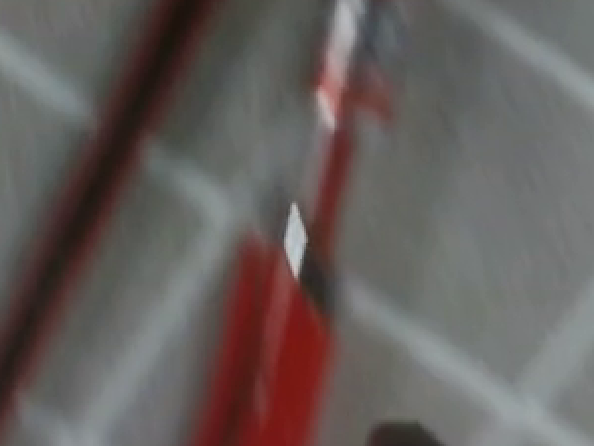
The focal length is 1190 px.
The pen at pixel 255,413 has a depth from the camera of 17.7 centimeters.
The z-distance from the camera to pixel 409,287 is 17.5 centimeters.
The distance from the camera to pixel 190,397 comes out to 17.6 centimeters.
